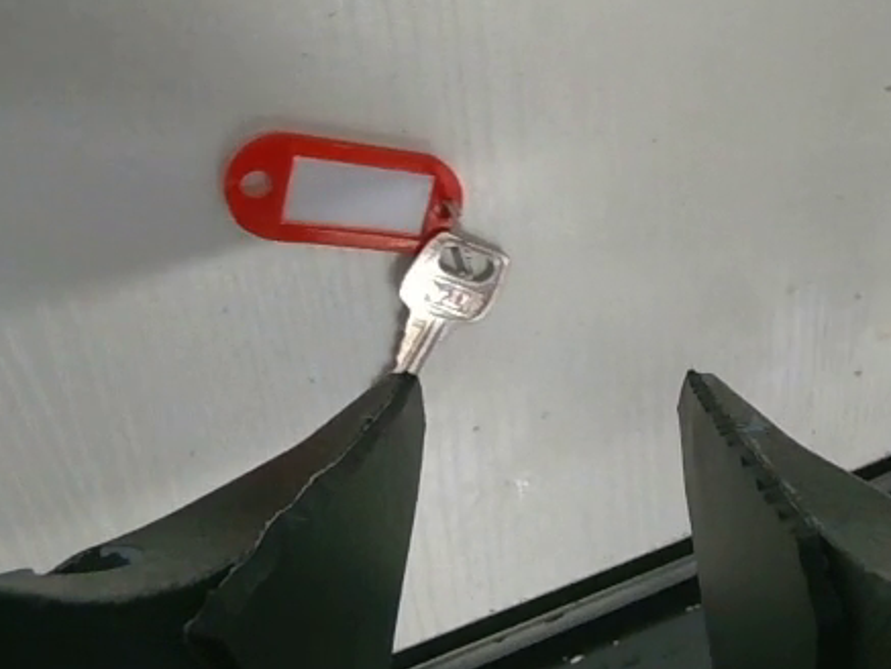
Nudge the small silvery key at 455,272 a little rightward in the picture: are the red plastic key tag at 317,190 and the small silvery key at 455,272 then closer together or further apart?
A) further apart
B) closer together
A

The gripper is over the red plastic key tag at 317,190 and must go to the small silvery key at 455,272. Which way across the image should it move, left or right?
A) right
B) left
A

